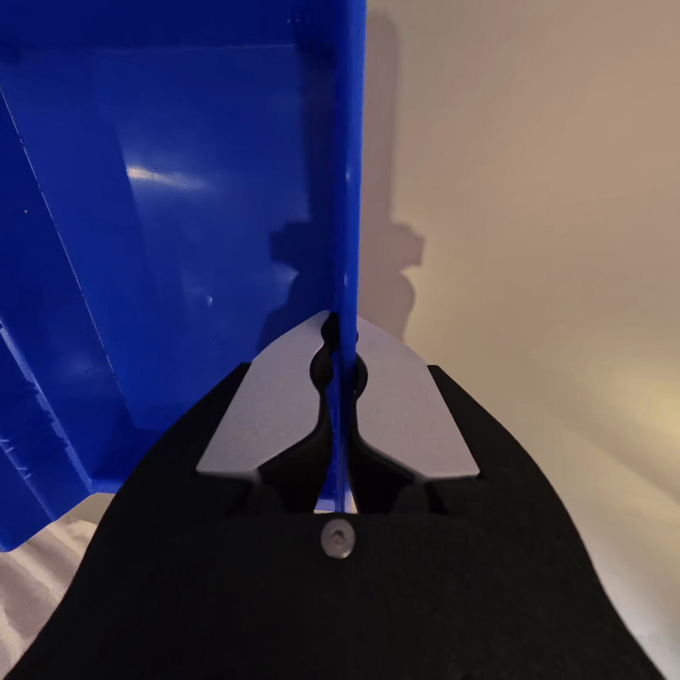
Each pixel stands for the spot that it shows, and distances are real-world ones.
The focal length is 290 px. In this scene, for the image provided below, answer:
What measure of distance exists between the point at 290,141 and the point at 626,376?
27.1 cm

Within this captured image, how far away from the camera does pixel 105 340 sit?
21.5 centimetres

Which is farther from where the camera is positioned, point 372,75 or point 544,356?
point 544,356

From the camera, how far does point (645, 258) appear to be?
17.0 centimetres

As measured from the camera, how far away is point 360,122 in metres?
0.074

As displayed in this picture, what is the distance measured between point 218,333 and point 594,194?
246mm

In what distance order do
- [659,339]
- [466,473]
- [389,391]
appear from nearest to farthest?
1. [466,473]
2. [389,391]
3. [659,339]

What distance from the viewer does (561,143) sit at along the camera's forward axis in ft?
0.491

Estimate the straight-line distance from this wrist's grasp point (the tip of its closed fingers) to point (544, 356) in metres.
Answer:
0.158

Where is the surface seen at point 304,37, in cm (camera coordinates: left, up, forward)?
(1.6, 14.0, 13.2)

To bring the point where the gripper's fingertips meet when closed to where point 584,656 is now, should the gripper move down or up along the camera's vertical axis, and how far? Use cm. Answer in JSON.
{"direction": "down", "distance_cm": 5.2}

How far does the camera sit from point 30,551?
12.90 inches

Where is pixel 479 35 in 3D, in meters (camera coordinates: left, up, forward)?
(-0.066, 0.143, 0.135)

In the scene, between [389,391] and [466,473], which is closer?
[466,473]

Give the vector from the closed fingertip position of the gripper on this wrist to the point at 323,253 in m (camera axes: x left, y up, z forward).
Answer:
(0.010, 0.043, 0.032)

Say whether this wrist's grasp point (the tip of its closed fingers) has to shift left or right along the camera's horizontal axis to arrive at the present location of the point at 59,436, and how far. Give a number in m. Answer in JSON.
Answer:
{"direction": "left", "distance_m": 0.191}

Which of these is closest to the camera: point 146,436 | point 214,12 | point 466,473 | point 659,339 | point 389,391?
point 466,473

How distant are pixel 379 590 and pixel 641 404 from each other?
27.6cm

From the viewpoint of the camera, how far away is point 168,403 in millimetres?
237

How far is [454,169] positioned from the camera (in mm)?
158

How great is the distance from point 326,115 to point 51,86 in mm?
146

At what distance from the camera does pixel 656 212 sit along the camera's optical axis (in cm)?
15.9

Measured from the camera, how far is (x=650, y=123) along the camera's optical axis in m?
0.143

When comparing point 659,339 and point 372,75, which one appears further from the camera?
point 659,339

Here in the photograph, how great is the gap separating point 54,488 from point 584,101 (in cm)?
38.7

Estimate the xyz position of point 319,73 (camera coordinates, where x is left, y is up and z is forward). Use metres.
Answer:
(0.010, 0.130, 0.139)

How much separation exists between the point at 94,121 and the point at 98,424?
200mm
